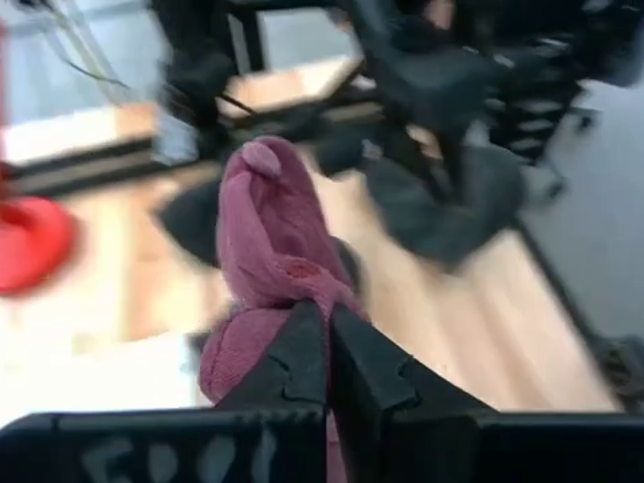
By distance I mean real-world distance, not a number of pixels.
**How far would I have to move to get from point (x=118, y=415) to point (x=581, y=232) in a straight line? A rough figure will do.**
174 cm

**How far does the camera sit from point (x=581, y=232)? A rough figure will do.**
153 cm

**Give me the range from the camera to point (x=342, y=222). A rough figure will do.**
59 cm

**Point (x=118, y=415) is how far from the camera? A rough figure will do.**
3 cm

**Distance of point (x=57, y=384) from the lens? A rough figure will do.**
32 cm

